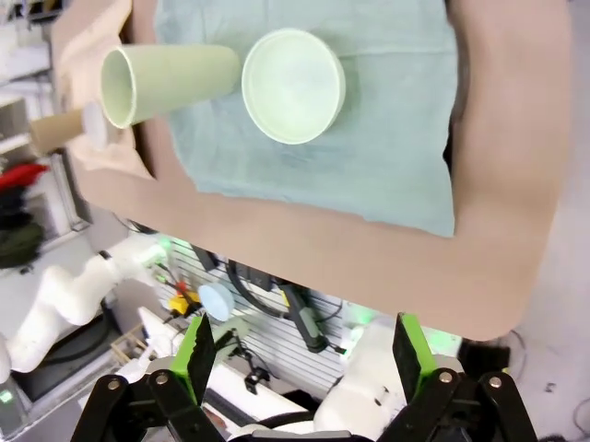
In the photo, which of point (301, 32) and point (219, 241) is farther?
point (219, 241)

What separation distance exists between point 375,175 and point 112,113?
29.6 centimetres

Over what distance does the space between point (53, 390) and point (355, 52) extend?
17.444 feet

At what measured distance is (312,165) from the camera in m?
0.383

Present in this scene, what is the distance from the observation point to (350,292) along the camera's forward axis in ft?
1.459

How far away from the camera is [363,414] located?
1.433 ft

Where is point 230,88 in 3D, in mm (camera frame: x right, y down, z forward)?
(-83, -174, 395)

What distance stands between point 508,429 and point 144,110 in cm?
35.0

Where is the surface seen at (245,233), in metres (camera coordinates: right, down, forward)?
(-0.080, 0.011, 0.522)

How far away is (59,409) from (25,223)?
2582 millimetres

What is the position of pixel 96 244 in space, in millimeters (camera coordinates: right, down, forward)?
(-2586, 231, 3803)

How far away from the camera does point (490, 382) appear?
8.5 centimetres

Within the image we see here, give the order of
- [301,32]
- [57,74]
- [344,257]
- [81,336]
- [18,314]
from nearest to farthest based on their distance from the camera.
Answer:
[301,32]
[344,257]
[57,74]
[18,314]
[81,336]

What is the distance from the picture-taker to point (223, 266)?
0.864m

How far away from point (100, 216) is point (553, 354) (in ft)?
13.163

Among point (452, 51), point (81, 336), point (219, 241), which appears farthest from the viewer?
point (81, 336)

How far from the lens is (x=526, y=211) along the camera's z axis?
0.273m

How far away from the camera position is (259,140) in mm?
420

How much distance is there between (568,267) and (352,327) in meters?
0.939

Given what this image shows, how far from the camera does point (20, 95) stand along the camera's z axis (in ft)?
9.119

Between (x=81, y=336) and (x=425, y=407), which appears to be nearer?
(x=425, y=407)

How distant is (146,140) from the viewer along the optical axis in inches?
22.96

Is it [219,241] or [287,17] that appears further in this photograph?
[219,241]
